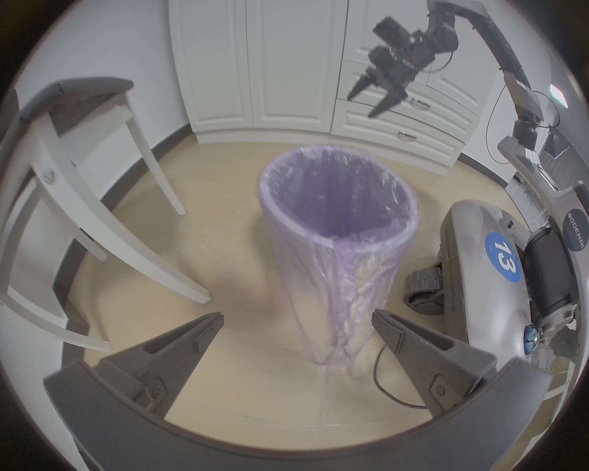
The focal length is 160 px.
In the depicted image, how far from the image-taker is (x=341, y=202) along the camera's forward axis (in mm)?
321

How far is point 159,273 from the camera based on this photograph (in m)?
0.19

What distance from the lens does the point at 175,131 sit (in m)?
0.79

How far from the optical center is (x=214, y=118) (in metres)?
0.68

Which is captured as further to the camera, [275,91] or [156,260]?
[275,91]

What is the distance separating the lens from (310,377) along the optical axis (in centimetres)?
25.2

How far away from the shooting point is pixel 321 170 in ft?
0.91

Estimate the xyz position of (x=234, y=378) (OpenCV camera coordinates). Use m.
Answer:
(-0.120, 0.290, 0.244)

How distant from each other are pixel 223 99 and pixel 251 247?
2.531ft

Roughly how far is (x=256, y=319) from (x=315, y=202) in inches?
11.06

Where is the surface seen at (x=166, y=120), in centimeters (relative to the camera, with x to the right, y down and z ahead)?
(-79.5, -73.1, 68.4)

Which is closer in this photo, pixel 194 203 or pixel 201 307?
pixel 201 307

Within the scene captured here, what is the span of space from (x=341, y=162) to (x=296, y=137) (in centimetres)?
62.6

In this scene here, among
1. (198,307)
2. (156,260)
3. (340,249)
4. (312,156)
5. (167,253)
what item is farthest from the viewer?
(167,253)

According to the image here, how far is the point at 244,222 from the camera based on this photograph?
1.546 feet

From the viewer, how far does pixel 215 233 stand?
444 millimetres

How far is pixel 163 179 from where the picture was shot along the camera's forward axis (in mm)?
368

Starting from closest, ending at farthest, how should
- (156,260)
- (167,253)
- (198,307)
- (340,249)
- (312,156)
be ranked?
(340,249) → (156,260) → (312,156) → (198,307) → (167,253)

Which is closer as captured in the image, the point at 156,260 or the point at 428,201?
the point at 156,260

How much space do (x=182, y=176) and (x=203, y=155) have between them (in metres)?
0.19

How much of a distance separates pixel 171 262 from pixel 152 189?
47.1 centimetres

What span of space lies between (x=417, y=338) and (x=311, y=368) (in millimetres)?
311

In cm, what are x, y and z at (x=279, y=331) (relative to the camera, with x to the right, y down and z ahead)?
(-2.8, 20.3, 30.6)
